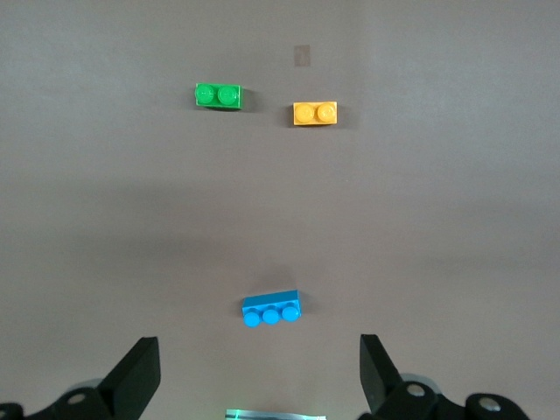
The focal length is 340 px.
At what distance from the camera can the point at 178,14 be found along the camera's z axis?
19.39 inches

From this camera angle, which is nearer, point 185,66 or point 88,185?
point 185,66

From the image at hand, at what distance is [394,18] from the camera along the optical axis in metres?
0.490

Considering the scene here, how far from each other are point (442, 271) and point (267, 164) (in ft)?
1.142

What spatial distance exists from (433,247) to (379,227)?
9.9 centimetres

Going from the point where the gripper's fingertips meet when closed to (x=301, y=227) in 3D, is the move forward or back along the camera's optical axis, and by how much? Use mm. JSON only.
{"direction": "forward", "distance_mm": 399}

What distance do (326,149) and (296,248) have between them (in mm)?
170

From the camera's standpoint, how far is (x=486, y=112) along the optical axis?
0.517 metres

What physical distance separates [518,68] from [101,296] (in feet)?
2.525

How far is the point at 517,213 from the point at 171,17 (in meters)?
0.623

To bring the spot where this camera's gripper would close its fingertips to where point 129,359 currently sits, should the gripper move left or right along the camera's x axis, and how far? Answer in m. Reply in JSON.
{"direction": "left", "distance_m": 0.048}

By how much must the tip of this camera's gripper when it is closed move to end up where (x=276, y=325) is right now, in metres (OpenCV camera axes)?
(0.000, 0.137, 0.441)

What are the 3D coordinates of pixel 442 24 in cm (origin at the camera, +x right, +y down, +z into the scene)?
(23.3, -27.7, 49.0)

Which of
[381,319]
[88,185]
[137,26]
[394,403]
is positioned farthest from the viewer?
[381,319]

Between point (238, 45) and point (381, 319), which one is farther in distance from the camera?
point (381, 319)

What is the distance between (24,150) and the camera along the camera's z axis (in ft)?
1.768

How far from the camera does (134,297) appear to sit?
59.6 cm

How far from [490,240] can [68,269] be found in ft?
2.369

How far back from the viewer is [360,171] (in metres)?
0.541

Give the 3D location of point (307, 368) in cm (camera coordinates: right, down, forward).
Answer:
(4.6, 28.7, 62.6)

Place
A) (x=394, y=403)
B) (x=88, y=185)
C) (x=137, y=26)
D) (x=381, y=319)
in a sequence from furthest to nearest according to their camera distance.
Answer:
(x=381, y=319) > (x=88, y=185) > (x=137, y=26) > (x=394, y=403)

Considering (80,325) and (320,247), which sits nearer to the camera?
(320,247)

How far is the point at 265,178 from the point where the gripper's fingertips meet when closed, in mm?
400

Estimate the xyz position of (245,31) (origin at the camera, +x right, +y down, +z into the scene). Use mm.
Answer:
(-55, -268, 497)

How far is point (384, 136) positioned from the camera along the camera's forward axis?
52.8cm

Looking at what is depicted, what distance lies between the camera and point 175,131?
0.531m

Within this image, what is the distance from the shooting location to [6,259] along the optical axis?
581 mm
